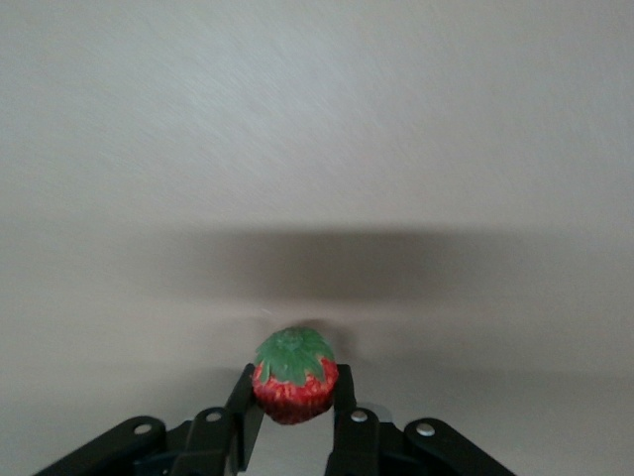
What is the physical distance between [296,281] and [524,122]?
106mm

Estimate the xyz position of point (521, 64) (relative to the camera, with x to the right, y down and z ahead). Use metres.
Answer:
(0.074, -0.065, 0.140)

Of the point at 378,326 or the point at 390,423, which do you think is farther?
the point at 378,326

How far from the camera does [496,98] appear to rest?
0.142 metres

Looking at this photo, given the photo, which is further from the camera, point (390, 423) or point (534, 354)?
point (534, 354)

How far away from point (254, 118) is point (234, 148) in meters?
0.013

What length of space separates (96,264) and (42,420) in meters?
0.075

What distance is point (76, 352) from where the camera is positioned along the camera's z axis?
159 mm

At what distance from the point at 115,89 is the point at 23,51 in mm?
35

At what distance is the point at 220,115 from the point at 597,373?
186 mm

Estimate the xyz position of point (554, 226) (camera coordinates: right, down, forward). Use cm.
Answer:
(9.2, -0.6, 15.0)

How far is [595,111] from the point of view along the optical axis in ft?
0.469

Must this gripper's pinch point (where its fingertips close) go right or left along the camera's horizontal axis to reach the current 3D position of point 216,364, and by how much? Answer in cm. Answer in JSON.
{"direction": "left", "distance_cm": 3.3}

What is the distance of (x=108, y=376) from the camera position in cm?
16.1

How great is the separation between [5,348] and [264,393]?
11.5 centimetres

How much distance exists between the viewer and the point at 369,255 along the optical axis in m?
0.152

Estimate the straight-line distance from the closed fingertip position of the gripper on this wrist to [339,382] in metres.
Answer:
0.030

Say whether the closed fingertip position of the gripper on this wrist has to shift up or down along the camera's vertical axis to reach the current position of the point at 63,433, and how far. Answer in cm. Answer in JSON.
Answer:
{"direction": "down", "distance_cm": 2.1}

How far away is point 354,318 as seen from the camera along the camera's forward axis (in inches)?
6.15

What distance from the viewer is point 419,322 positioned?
0.514ft

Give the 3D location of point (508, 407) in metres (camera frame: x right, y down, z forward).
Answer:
(0.081, 0.070, 0.163)

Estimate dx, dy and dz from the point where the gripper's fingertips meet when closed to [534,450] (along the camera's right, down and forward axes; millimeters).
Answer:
(104, 29, 2)

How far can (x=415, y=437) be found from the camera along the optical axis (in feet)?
0.349

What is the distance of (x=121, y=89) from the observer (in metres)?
0.142
